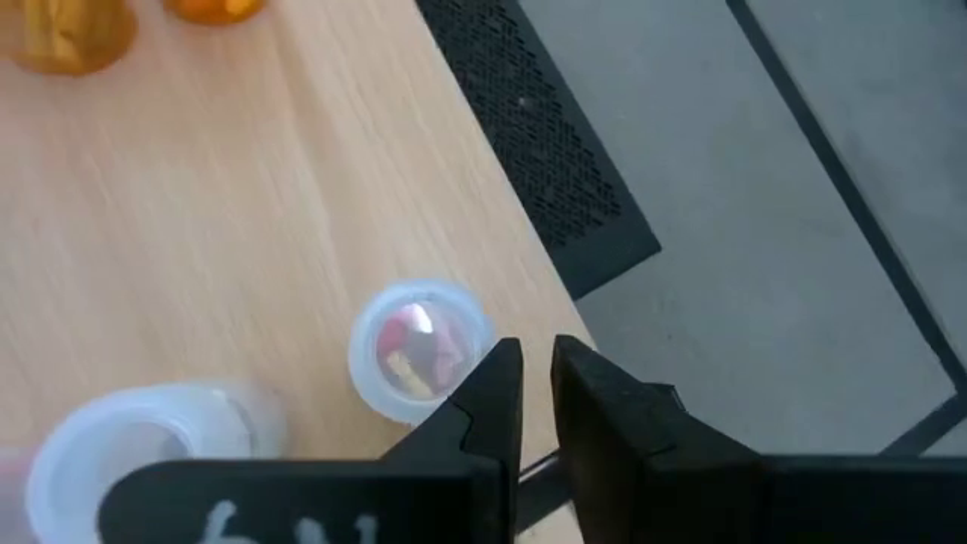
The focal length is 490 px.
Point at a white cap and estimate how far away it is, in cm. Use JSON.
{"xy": [145, 425], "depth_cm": 8.9}
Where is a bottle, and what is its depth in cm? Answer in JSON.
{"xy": [65, 37], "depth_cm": 14.4}
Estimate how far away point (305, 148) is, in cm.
16.4
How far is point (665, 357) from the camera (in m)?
1.164
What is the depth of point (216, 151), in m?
0.157
